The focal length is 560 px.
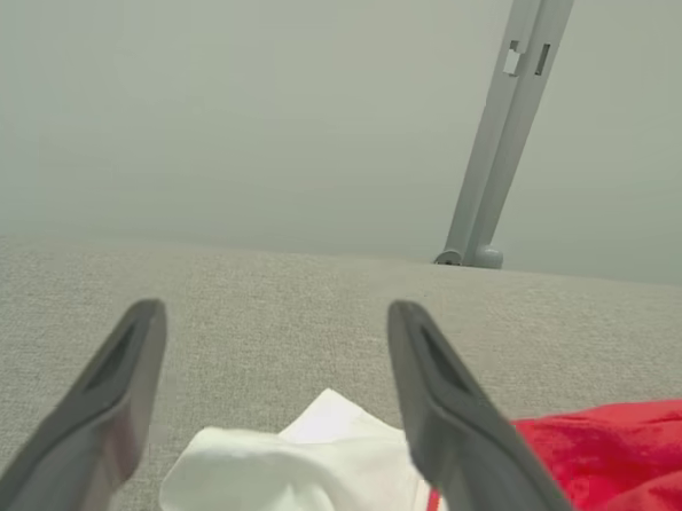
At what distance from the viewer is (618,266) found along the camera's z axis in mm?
824

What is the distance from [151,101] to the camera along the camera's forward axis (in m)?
0.631

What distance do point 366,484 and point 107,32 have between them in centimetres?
58.2

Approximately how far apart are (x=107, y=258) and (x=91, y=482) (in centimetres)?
33.6

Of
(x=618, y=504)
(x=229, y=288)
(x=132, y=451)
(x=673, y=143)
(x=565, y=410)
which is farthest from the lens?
(x=673, y=143)

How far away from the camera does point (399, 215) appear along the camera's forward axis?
73.8 cm

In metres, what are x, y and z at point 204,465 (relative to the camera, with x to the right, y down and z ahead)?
(-0.043, 0.067, 0.170)

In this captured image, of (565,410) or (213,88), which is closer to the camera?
(565,410)

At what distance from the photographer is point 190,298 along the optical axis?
0.339 meters

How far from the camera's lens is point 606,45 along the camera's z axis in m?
0.684

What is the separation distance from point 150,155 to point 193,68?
11.5cm

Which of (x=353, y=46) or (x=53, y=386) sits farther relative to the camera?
(x=353, y=46)

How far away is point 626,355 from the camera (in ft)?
1.186

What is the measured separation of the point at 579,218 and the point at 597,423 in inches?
24.32

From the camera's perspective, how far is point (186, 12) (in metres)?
0.595

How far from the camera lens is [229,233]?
71.7cm

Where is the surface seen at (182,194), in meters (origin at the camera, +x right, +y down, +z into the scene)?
(-0.198, -0.078, 0.687)

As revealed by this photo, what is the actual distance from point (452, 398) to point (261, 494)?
11.8 centimetres

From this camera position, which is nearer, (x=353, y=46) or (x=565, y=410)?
(x=565, y=410)

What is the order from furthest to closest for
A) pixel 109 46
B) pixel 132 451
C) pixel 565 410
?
pixel 109 46, pixel 565 410, pixel 132 451

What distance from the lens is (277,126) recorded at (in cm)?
66.3

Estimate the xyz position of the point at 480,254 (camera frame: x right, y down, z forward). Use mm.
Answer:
(184, 0, 788)

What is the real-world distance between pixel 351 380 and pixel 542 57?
53.0 centimetres
